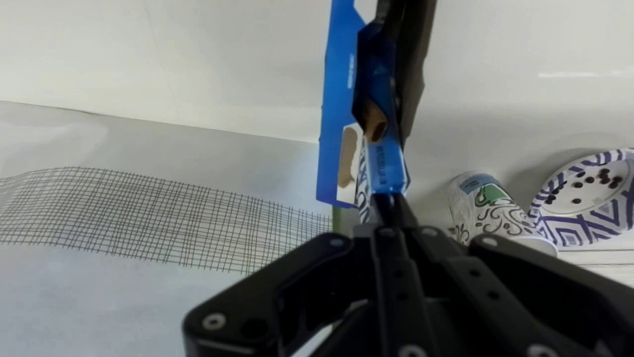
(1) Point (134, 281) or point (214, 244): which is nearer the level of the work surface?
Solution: point (214, 244)
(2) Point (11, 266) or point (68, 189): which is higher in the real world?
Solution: point (11, 266)
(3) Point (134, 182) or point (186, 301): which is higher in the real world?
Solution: point (186, 301)
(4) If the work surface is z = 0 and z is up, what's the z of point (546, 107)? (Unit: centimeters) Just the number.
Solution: 0.0
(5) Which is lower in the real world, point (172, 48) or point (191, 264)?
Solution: point (172, 48)
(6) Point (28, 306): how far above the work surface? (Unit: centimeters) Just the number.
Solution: 19.3
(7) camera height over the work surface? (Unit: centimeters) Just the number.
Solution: 31.6
